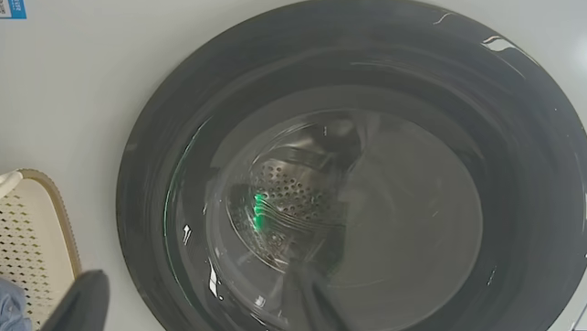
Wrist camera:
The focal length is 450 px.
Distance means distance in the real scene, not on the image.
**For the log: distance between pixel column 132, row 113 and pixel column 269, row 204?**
7.4 inches.

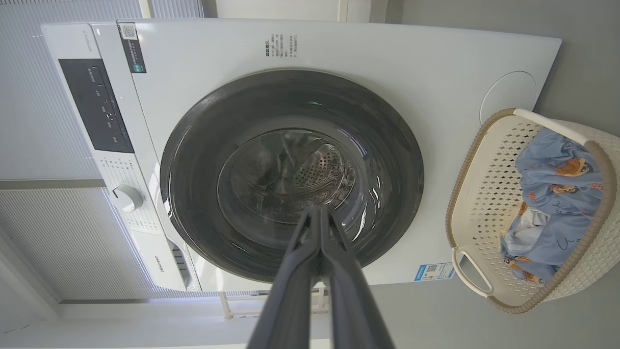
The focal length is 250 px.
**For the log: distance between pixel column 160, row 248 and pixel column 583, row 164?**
28.2 inches.

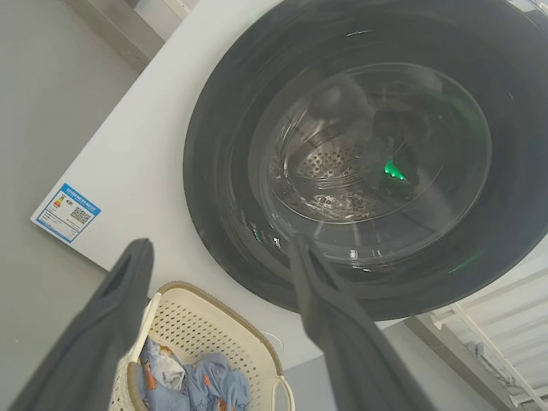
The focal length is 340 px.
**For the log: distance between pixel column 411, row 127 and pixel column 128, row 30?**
33.9 inches.

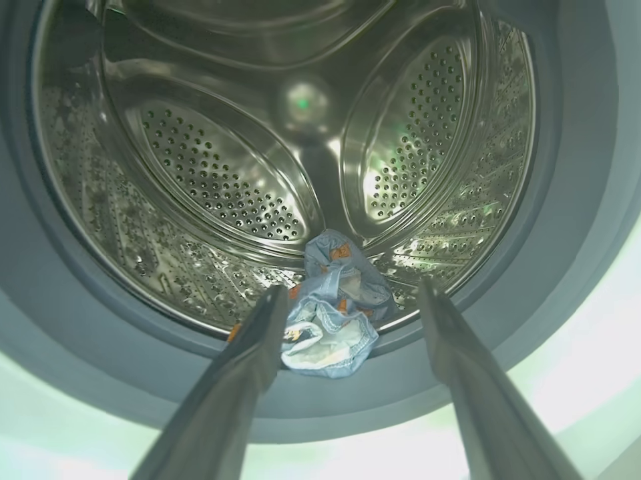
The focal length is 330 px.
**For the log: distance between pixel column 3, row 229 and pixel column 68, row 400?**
3.6 inches.

